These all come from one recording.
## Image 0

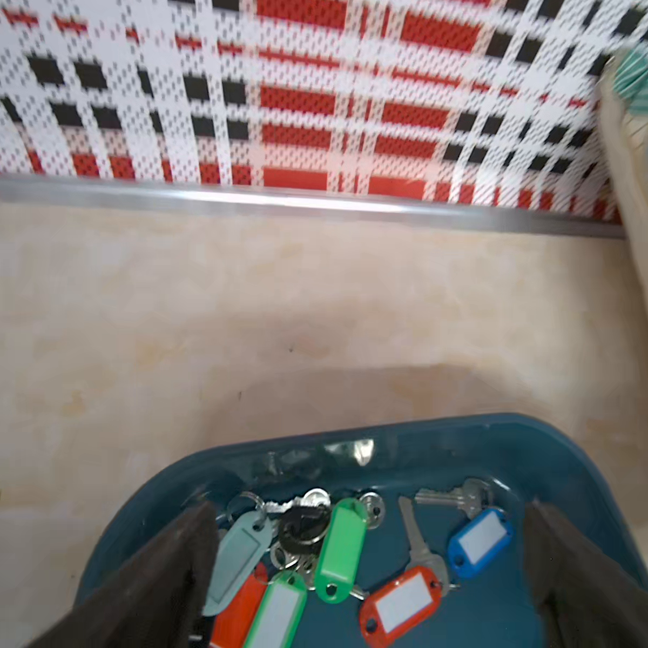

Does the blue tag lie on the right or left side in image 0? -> right
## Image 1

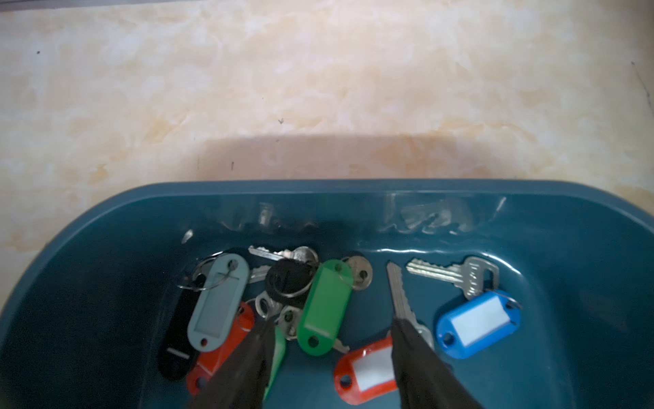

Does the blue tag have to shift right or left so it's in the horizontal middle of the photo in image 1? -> left
